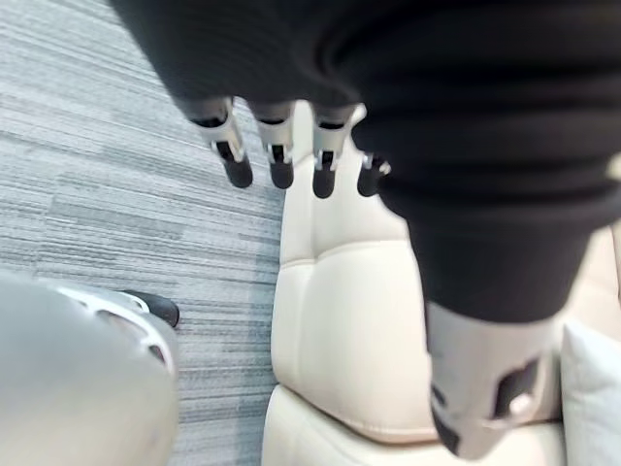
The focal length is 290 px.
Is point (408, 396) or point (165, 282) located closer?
point (408, 396)

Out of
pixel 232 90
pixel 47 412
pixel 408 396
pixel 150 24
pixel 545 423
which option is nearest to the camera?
pixel 150 24

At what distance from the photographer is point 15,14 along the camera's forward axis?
1.491 feet

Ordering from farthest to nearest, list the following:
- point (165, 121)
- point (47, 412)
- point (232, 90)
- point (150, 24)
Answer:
point (165, 121) > point (47, 412) > point (232, 90) > point (150, 24)

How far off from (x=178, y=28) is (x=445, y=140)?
5.3cm

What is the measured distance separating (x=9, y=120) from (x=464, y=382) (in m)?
0.659

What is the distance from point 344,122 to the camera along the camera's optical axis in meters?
0.111

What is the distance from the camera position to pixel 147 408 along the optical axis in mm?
201

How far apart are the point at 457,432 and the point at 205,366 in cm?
53.3

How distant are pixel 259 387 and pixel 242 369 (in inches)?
1.99

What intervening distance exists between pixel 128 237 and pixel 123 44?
343 millimetres

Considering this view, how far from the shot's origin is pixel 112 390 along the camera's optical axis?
17.0 centimetres

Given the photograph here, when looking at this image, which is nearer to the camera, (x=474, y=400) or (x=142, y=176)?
(x=474, y=400)

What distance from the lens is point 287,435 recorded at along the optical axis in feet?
1.267

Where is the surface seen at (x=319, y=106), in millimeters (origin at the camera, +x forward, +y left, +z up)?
(91, 0, 42)

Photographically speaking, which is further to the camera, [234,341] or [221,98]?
[234,341]

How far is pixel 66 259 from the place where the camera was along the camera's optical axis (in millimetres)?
442

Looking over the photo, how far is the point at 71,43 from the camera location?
1.588 feet

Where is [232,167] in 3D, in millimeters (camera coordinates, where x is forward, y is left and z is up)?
(151, 44, 38)

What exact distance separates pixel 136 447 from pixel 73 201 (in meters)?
0.424

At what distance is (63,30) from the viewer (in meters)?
0.481

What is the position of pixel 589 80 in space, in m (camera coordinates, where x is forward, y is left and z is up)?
(0.038, -0.036, 0.021)

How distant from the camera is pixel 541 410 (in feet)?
1.256
